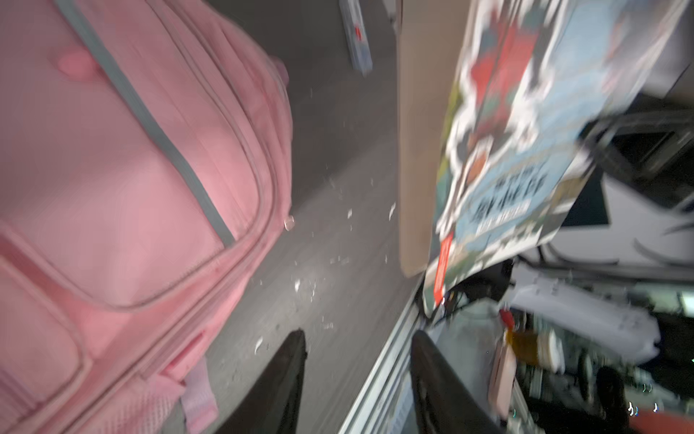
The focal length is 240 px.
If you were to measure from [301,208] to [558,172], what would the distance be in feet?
0.936

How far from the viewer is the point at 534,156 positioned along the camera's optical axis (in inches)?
6.76

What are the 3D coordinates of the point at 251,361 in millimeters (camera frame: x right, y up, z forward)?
(-119, -165, 278)

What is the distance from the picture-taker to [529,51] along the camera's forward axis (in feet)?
0.394

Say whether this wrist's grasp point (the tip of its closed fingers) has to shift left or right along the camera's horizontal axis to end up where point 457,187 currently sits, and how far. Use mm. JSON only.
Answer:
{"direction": "right", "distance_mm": 65}

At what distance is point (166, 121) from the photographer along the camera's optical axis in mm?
193

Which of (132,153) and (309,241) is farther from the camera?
(309,241)

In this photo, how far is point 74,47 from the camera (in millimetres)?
163

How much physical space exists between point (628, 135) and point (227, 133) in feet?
1.104

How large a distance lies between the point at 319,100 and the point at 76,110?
0.282 m

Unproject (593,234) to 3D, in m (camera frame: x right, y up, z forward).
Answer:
(0.604, -0.063, 0.615)

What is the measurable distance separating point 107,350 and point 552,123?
0.335 m

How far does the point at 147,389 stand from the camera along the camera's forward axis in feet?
0.596

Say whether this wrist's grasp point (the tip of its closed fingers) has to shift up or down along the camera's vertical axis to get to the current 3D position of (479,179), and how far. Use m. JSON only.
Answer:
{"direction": "up", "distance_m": 0.068}

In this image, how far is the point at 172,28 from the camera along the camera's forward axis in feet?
0.669

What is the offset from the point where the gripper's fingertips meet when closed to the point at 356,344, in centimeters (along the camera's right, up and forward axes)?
(0.3, -15.1, 28.9)

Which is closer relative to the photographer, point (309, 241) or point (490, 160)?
point (490, 160)

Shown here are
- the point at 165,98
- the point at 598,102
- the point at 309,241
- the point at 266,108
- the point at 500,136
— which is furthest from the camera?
the point at 309,241

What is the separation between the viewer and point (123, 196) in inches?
6.87

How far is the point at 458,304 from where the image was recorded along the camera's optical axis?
0.580 metres

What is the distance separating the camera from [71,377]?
0.152 meters

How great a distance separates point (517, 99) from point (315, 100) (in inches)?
12.33

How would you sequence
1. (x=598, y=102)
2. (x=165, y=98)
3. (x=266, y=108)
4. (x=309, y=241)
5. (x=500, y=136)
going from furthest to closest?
(x=309, y=241) → (x=266, y=108) → (x=165, y=98) → (x=598, y=102) → (x=500, y=136)

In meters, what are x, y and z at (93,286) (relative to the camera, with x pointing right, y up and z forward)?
(-0.177, -0.050, 0.163)

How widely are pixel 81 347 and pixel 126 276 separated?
0.045 meters

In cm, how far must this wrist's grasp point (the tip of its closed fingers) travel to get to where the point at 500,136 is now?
13.6

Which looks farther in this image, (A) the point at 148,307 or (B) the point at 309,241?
(B) the point at 309,241
